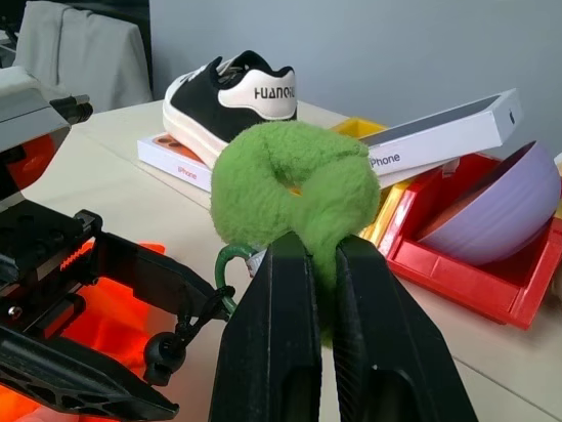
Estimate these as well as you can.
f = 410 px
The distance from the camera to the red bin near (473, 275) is 30 centimetres.
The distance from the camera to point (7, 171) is 14 centimetres.
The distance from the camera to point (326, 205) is 9 centimetres.
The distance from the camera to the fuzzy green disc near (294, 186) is 11 centimetres.
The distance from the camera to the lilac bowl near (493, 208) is 31 centimetres.
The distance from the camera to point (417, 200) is 35 centimetres.
